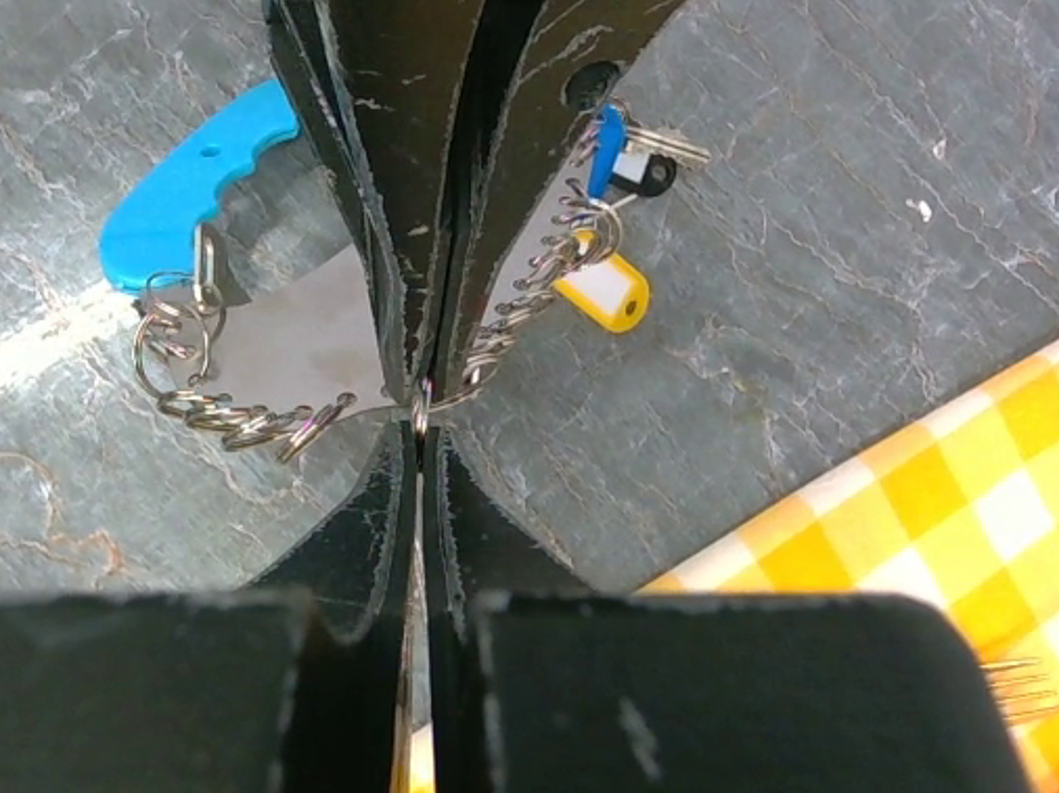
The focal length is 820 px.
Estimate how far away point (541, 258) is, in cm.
19.4
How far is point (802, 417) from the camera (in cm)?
28.8
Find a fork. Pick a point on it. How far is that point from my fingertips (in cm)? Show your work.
Where the fingertips would meet: at (423, 447), depth ≈ 14.9 cm
Fork: at (1016, 681), depth ≈ 27.9 cm
Ahead = object depth − fingertip depth = 27.9 − 14.9 = 13.0 cm
Right of the fingertips ≈ 20.2 cm
Down from the fingertips ≈ 9.9 cm
Straight-line distance = √(ahead² + right² + down²) = √(13.0² + 20.2² + 9.9²) = 26.0 cm
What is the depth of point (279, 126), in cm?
25.3
